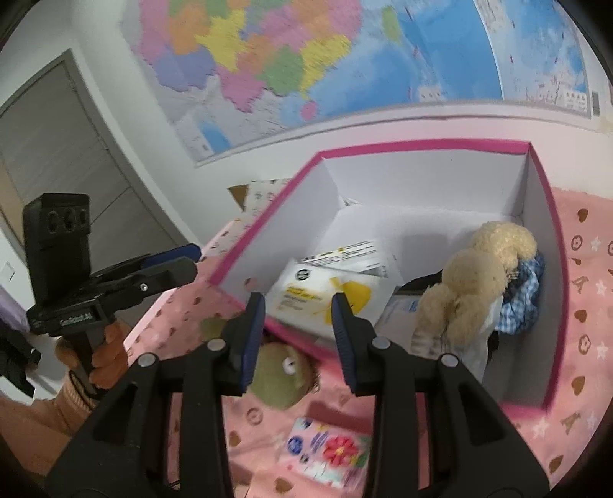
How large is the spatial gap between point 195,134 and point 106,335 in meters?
0.573

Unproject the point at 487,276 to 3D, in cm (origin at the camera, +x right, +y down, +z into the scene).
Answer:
(12.3, 2.4, 11.5)

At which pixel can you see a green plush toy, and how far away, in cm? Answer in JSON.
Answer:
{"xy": [279, 375], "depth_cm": 18.0}

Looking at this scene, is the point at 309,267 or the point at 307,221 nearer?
the point at 309,267

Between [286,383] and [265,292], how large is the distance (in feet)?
0.421

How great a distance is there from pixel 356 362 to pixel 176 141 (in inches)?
31.83

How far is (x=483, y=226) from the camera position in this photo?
15.0cm

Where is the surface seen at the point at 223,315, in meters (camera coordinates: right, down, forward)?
(-0.113, 0.115, 0.335)

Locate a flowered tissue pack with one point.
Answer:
(329, 451)

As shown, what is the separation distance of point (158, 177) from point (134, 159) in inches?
9.43

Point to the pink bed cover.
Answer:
(586,306)

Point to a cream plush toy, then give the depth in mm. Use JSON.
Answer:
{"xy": [471, 283], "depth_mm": 119}

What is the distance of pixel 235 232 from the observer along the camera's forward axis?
50.8 cm

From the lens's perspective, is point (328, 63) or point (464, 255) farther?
point (328, 63)

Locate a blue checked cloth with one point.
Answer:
(525, 302)

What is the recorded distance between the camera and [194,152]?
641 millimetres

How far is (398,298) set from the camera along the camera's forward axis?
0.200m

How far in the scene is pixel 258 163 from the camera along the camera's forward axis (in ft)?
1.642

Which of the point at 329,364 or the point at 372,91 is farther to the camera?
the point at 372,91

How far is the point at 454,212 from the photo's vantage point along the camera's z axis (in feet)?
0.850

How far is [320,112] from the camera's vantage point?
0.315 m

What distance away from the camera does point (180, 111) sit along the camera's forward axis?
52.0 centimetres

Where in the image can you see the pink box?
(552, 214)
